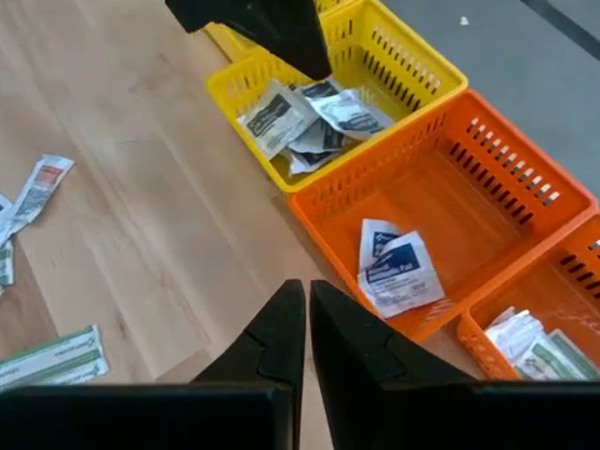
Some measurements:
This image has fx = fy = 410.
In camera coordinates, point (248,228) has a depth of 30.5cm.
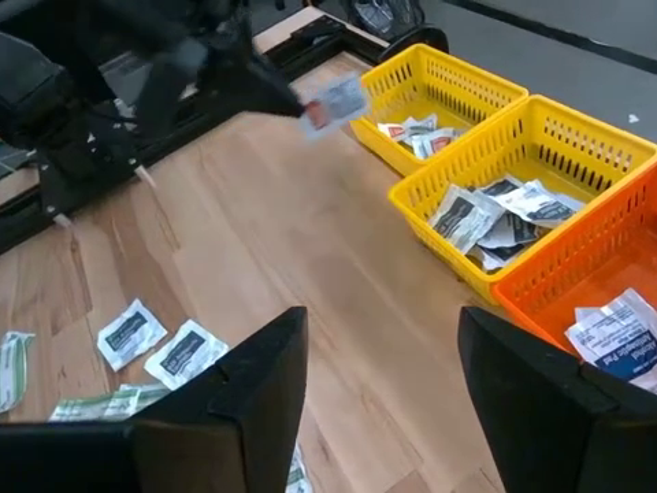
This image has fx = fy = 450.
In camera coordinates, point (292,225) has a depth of 42.7cm.
